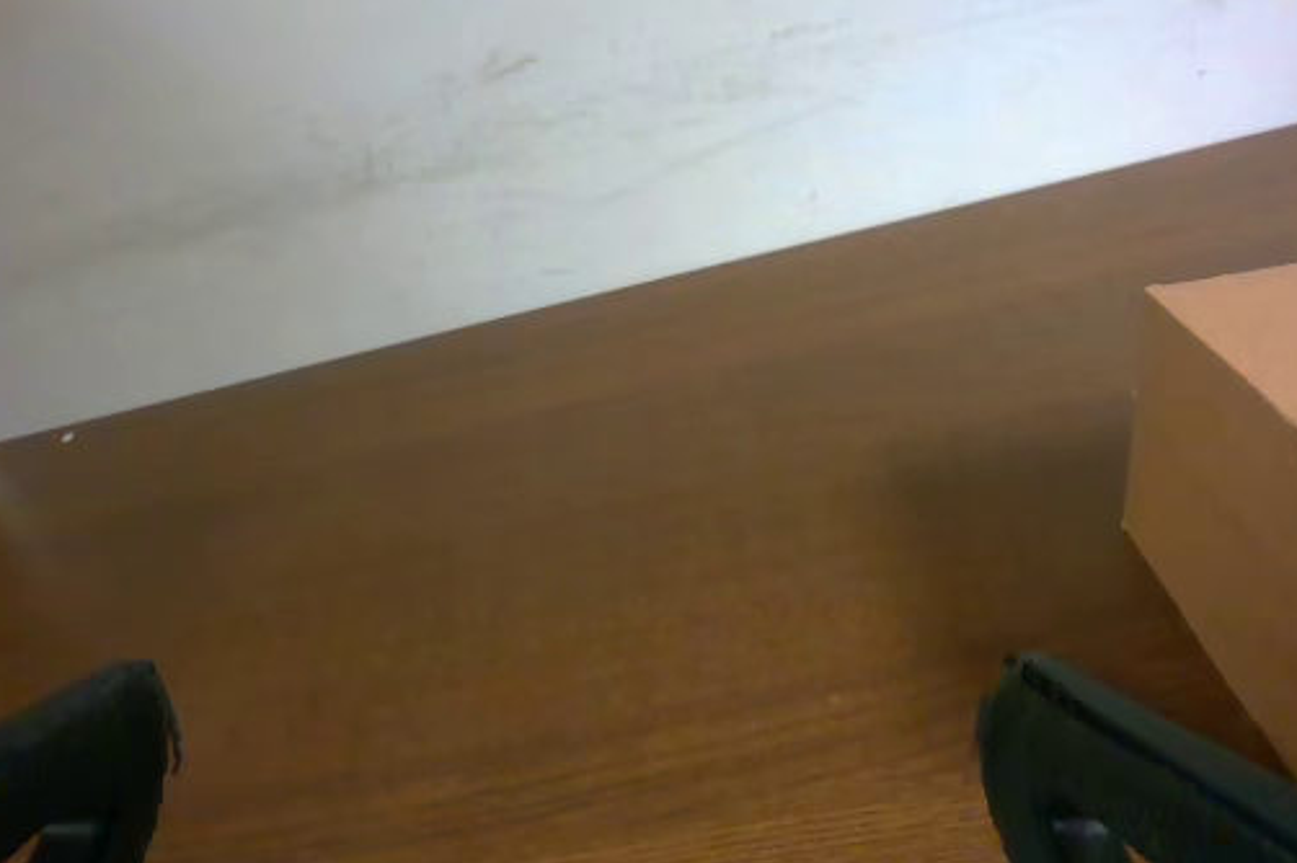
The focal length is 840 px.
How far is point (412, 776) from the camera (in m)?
0.300
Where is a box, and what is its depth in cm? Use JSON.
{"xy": [1272, 435], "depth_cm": 20.7}
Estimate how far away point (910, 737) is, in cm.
26.5
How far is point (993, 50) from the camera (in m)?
0.547
